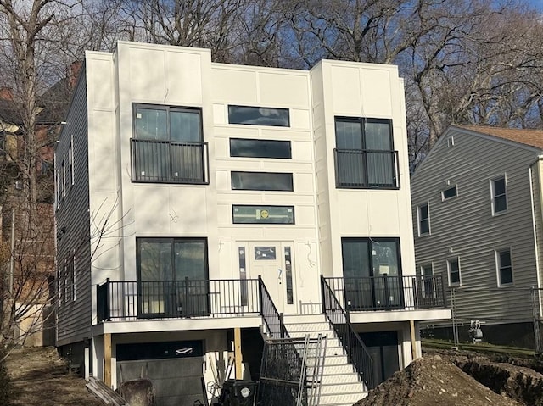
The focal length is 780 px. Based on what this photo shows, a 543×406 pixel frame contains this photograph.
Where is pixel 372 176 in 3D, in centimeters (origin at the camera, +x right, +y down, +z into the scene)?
(272, -71, 2094)

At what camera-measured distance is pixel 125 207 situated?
1859 cm

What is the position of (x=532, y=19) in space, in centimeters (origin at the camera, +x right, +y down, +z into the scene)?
(1396, -985, 4175)

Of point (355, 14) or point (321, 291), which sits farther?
point (355, 14)

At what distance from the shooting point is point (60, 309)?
25.5 metres

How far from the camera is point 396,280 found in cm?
2047

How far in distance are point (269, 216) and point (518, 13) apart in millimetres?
27244

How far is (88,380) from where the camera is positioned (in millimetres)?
18438

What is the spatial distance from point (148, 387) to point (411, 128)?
1244 inches

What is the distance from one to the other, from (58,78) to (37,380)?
23.0 m

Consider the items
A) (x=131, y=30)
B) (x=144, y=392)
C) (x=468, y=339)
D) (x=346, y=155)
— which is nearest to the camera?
(x=144, y=392)

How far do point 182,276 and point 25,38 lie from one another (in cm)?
2247

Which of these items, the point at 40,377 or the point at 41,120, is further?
the point at 41,120

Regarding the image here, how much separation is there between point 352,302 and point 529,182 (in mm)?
9144

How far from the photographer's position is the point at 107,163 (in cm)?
1922

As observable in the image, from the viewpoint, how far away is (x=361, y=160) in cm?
2091

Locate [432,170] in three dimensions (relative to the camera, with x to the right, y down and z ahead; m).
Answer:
(6.49, -1.30, 31.48)

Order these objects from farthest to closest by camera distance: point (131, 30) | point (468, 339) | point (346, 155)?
point (131, 30) > point (468, 339) > point (346, 155)

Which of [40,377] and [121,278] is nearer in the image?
[121,278]

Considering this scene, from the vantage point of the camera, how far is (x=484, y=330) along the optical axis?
1089 inches

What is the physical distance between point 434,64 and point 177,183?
24587mm

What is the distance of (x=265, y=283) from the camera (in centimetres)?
1994

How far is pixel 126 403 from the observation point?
15.9 m
